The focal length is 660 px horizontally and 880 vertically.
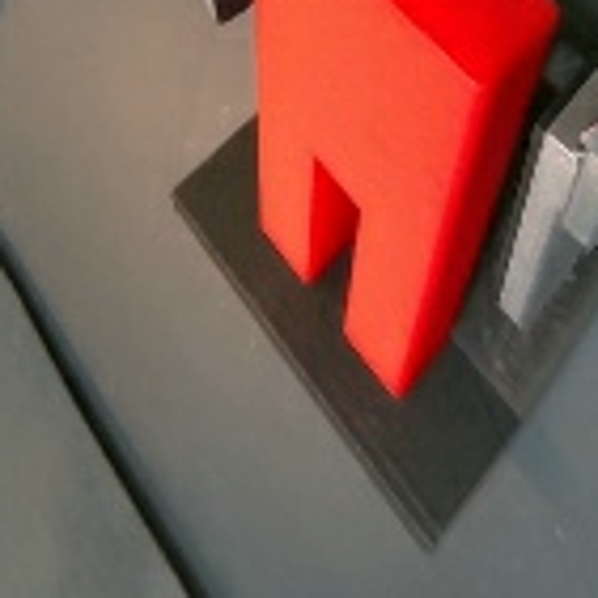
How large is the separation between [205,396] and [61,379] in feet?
0.284

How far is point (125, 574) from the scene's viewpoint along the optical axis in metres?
0.293

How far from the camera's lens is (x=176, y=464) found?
0.297 meters

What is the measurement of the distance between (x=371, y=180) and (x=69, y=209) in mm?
208

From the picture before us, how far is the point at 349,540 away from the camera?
246 millimetres

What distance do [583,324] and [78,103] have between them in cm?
22.9

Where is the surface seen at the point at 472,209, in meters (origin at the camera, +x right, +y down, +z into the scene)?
(0.038, -0.015, 0.143)

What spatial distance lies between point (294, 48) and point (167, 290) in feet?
0.495

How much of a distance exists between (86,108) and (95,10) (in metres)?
0.033

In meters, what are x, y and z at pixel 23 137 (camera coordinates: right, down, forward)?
(-0.136, -0.060, 0.331)

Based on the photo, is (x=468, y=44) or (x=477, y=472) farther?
(x=477, y=472)

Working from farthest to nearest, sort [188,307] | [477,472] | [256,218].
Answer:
1. [188,307]
2. [256,218]
3. [477,472]

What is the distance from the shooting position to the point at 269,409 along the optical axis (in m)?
0.261

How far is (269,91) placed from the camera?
17.0cm

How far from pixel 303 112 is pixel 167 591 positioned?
188 millimetres

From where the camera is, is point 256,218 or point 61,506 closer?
point 256,218

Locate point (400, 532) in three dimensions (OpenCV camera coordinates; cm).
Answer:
(3.6, 6.1, 23.3)

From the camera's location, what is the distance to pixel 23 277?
0.347 m

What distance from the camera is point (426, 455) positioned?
192mm

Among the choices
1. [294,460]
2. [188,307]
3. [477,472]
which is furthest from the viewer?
[188,307]

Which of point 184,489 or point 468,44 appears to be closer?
point 468,44

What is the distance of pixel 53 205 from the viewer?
324mm

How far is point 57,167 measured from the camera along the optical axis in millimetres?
318
